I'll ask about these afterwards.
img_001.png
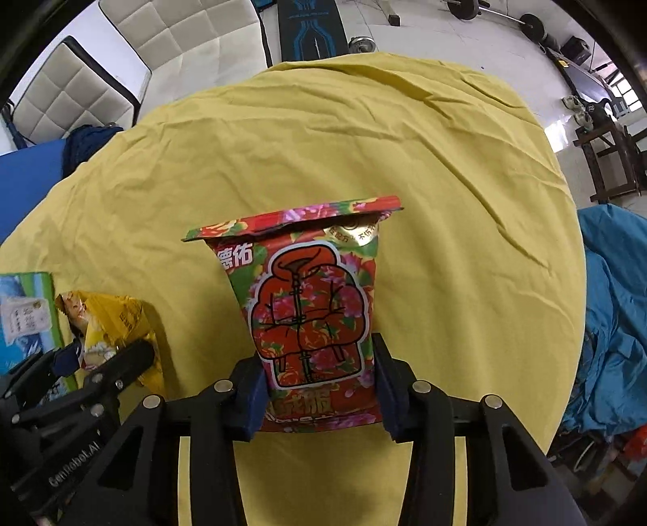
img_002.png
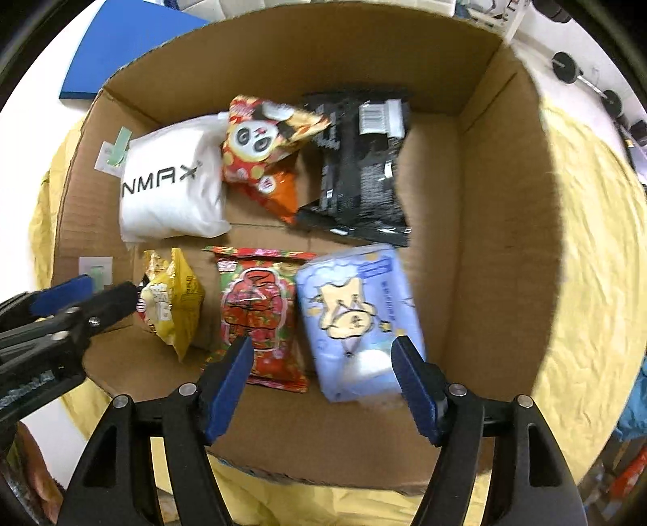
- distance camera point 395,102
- 0.150 meters.
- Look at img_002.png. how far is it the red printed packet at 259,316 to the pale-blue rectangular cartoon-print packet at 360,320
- 0.067 meters.
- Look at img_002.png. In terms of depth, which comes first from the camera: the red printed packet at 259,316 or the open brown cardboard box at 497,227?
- The open brown cardboard box.
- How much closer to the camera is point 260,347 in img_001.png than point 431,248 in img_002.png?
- 0.074 meters.
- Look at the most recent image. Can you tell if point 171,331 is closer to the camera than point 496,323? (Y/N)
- N.
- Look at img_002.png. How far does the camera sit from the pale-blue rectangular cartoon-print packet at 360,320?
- 0.153 meters.
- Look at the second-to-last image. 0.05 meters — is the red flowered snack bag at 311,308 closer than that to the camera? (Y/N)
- N.
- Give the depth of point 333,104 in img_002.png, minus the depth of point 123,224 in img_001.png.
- 0.029 meters.
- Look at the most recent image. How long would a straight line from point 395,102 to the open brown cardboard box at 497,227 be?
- 0.117 meters.
